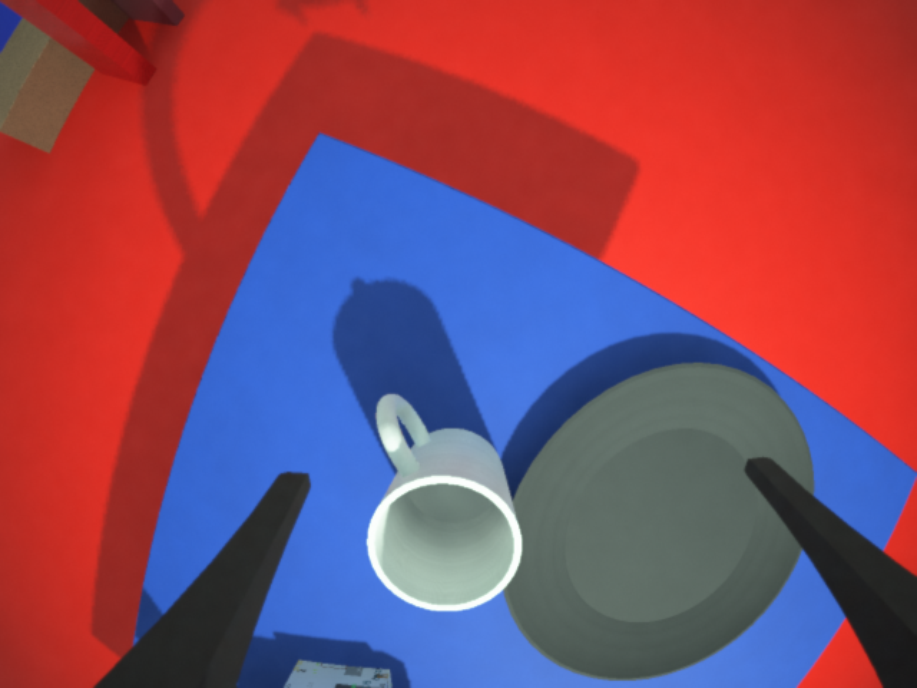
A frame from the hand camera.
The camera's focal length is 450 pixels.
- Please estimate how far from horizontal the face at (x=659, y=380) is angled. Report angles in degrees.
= 29
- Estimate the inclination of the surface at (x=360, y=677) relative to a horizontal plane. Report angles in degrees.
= 90
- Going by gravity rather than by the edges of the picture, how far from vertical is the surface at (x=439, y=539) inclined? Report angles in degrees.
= 0
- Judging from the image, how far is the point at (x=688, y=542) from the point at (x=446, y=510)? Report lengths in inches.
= 7.2
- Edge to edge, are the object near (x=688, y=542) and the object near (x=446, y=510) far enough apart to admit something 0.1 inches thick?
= Yep.
